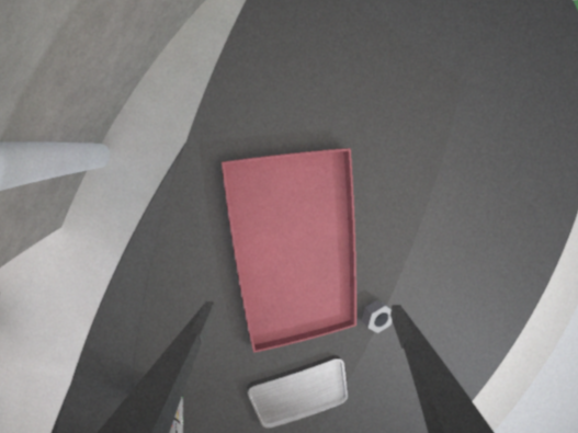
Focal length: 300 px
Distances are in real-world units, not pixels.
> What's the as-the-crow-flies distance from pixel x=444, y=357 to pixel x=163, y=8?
112.2cm or so.
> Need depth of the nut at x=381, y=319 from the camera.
About 40.5cm.
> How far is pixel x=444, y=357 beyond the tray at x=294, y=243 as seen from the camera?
Close to 14.9cm.
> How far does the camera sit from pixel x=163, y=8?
Maybe 66.9cm.
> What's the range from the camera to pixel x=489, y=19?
Approximately 36.4cm.
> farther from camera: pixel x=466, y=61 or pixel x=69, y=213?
Pixel x=69, y=213 is more distant.
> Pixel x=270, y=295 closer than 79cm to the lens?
Yes
